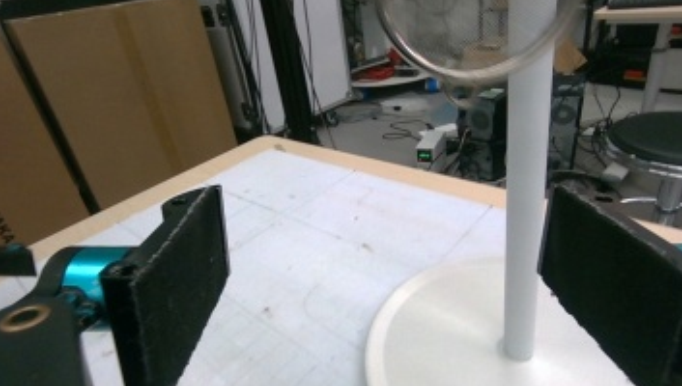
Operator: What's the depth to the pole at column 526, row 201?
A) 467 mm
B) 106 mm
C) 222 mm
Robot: C
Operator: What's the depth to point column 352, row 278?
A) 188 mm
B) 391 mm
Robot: B
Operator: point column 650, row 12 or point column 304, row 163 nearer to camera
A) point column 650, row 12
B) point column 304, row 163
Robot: B
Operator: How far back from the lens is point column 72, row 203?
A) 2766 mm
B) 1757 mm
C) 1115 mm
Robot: B
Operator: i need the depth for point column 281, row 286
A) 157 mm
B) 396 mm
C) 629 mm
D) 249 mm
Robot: B
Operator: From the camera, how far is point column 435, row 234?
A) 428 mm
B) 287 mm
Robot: A
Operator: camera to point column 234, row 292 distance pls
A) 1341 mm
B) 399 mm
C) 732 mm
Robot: B
